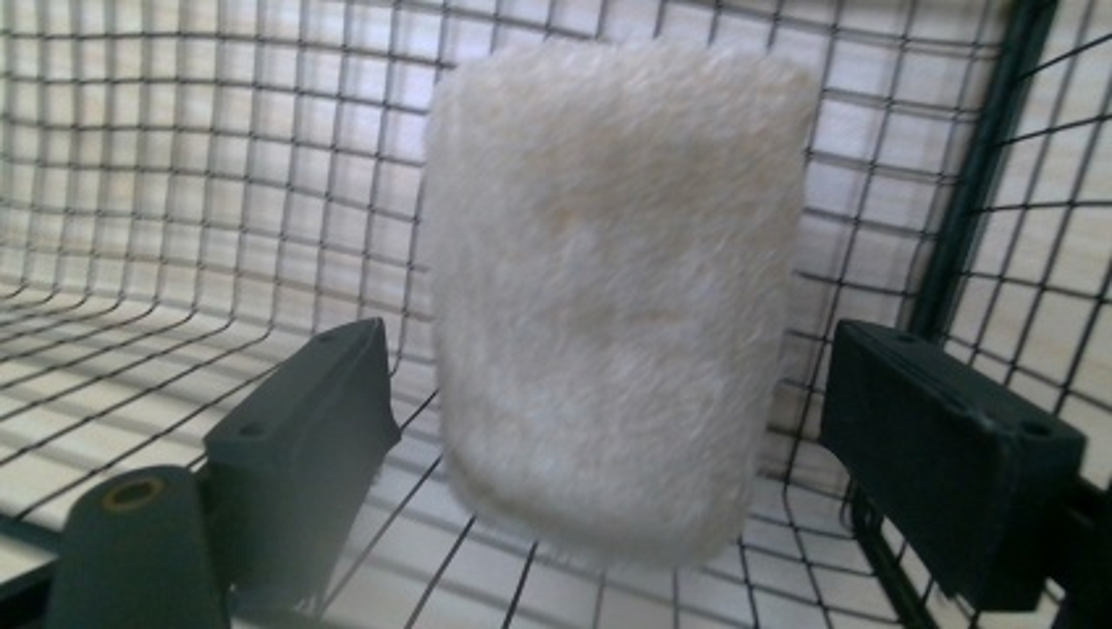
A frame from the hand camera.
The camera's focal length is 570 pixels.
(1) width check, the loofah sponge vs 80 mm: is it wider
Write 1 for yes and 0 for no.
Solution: 0
